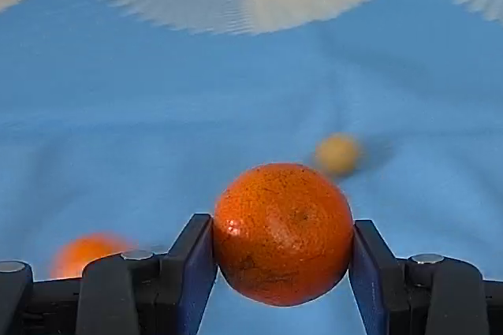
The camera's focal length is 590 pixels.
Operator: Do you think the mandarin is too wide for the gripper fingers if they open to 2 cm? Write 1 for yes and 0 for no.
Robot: 1
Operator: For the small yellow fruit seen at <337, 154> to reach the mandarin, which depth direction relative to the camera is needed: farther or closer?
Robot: closer
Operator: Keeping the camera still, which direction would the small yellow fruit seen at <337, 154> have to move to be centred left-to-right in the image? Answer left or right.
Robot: left
